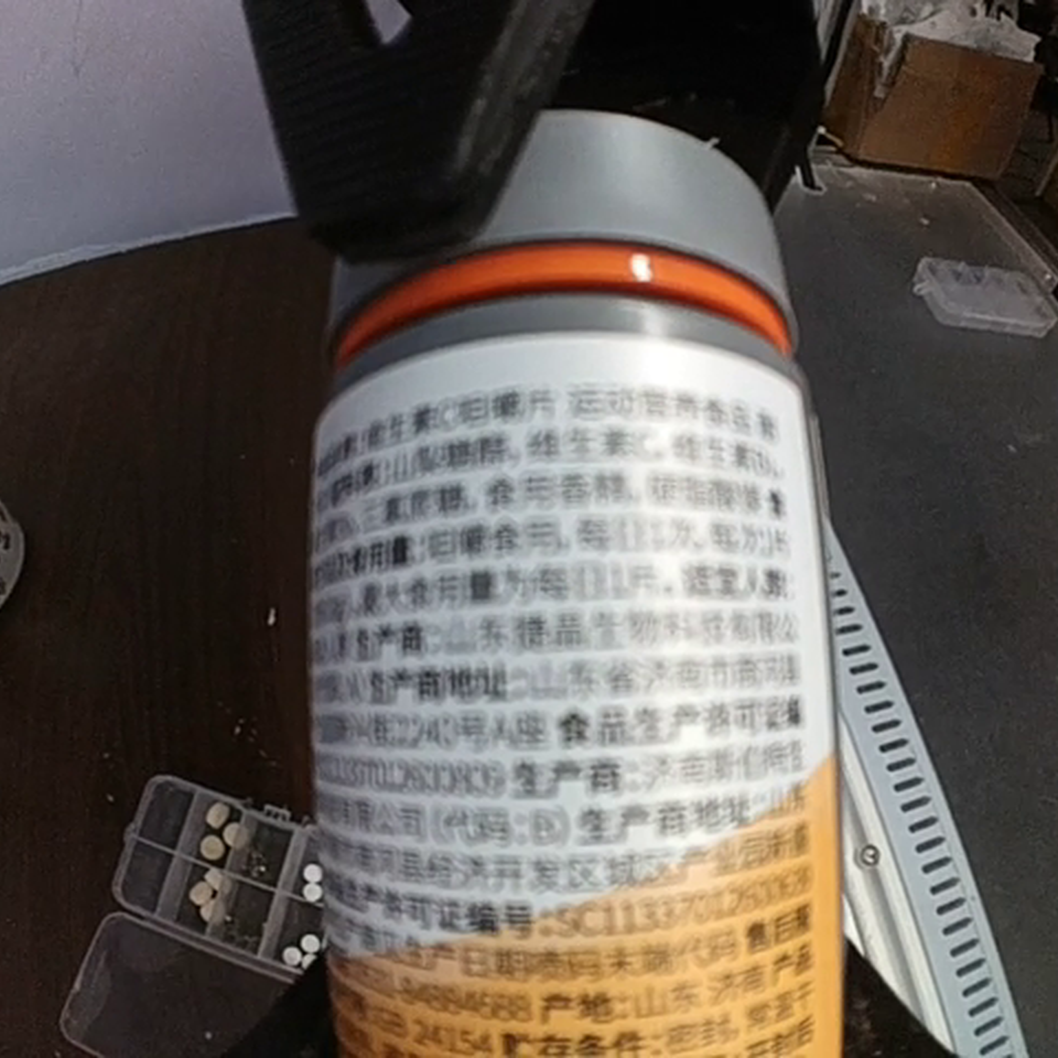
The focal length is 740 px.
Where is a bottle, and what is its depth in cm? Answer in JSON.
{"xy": [574, 693], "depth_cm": 4.8}
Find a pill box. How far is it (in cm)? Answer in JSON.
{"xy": [181, 975], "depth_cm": 25.6}
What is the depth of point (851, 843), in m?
0.319
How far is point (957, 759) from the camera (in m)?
0.344
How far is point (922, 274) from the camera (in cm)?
54.9
